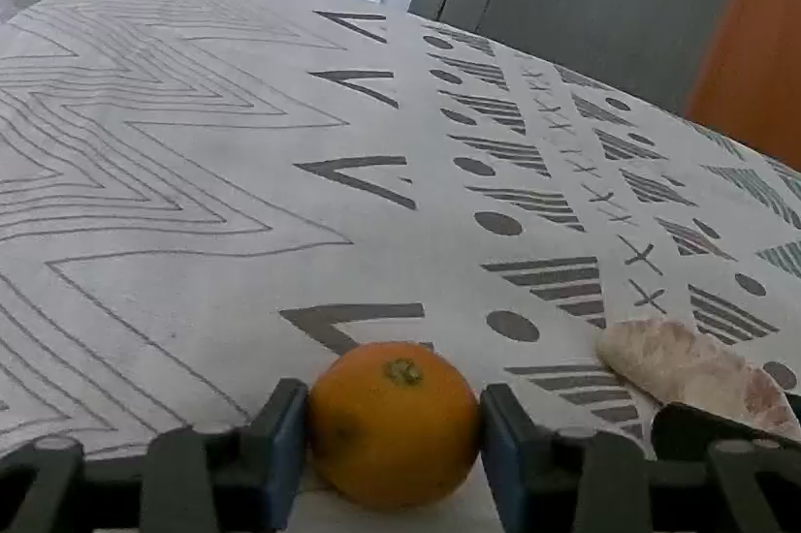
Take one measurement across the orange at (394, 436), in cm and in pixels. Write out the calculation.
Actual size ≈ 3.7 cm
Opposite edges: (394, 341), (394, 511)
Size in the image = 511 − 341 = 170 px
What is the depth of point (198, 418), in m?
0.16
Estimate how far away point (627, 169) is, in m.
0.37
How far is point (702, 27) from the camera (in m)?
1.66
